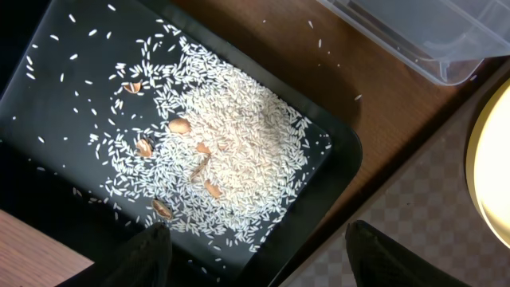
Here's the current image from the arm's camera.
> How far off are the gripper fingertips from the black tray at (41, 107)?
roughly 8.6 in
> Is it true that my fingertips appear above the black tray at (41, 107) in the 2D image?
no
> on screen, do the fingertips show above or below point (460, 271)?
above
